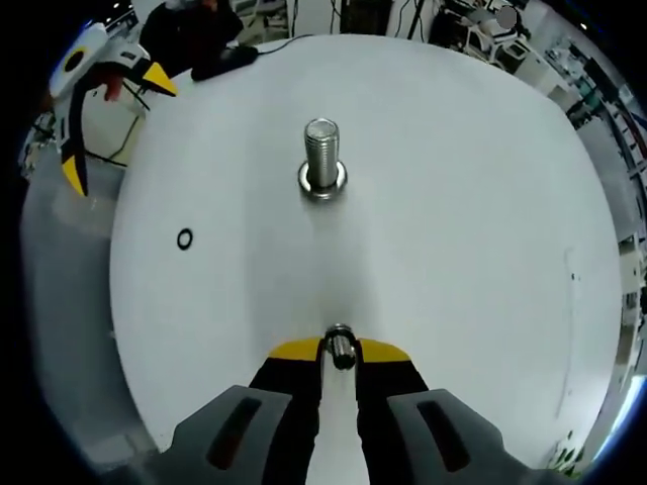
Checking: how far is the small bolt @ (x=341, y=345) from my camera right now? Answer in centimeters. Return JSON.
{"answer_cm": 12.1}
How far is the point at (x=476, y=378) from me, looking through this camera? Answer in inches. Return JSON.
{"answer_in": 5.1}
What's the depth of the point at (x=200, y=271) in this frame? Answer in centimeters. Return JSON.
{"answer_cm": 14.9}
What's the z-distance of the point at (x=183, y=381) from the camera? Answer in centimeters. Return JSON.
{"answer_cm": 12.7}
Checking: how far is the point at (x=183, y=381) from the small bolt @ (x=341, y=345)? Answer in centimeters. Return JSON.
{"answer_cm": 14.9}
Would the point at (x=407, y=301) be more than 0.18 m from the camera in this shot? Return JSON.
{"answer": false}
